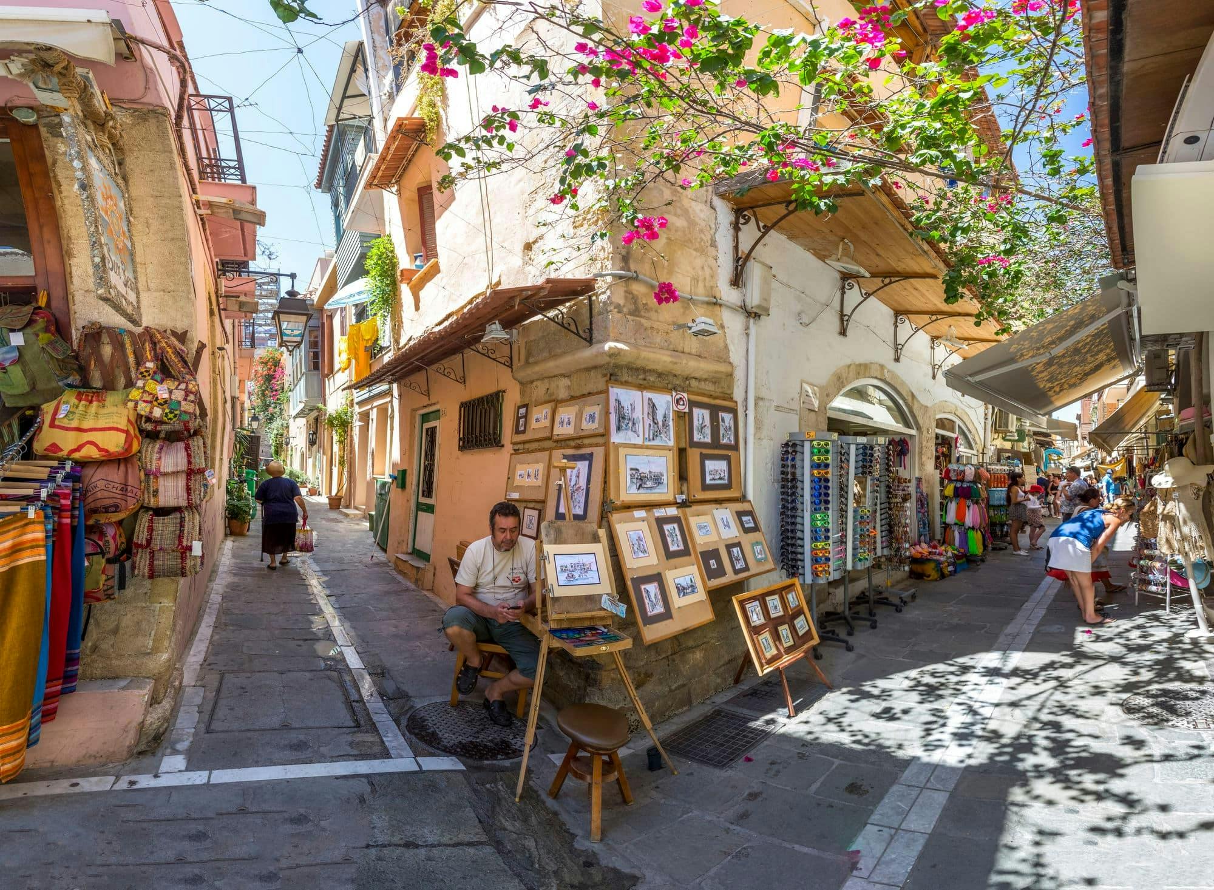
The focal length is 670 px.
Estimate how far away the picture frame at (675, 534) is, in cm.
514.5
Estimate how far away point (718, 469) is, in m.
5.832
